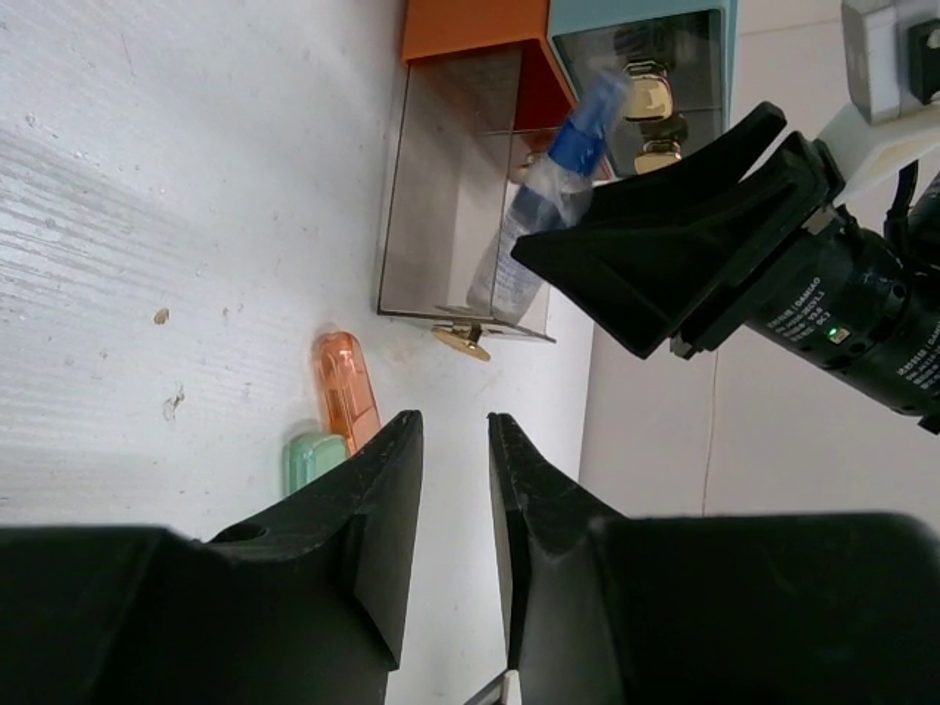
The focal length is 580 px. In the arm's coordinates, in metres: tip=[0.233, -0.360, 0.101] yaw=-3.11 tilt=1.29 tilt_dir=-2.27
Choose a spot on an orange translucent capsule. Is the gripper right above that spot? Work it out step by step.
Orange translucent capsule: at (341, 370)
Spot straight below the gripper: (196, 400)
Gap right in the image ≈ 0.063 m
Gap up in the image ≈ 0.003 m
Image right, in the arm's axes = (cos(yaw), sin(yaw)) = (cos(-3.11), sin(-3.11)) = (-1.000, -0.032)
Image up, in the arm's axes = (-sin(yaw), cos(yaw)) = (0.032, -1.000)
Move = gap right × image right + gap up × image up = 0.063 × (-1.000, -0.032) + 0.003 × (0.032, -1.000) = (-0.063, -0.005) m
New position = tip + move = (0.233, -0.360) + (-0.063, -0.005) = (0.170, -0.365) m
Length of the move = √((-0.063)² + (-0.005)²) = 0.063 m
Lined up (within 0.02 m)? 0.063 ≥ 0.02, so no
